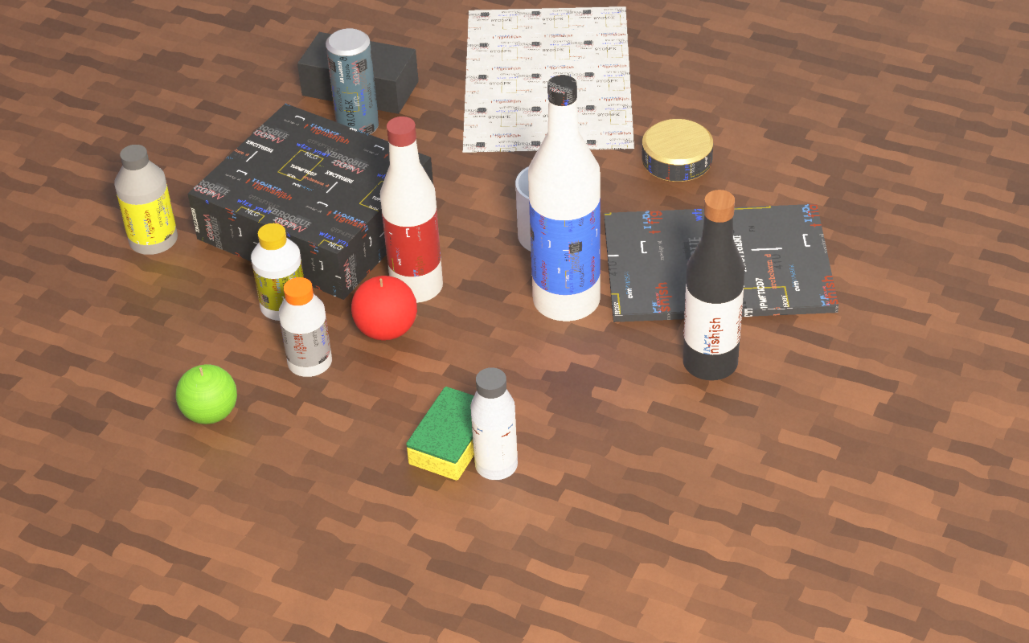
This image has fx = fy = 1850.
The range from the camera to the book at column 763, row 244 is 212 cm.
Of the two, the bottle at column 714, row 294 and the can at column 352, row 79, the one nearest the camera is the bottle.
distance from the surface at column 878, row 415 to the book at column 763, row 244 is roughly 28 cm
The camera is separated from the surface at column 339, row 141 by 218 cm.
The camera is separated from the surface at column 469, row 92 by 236 cm.
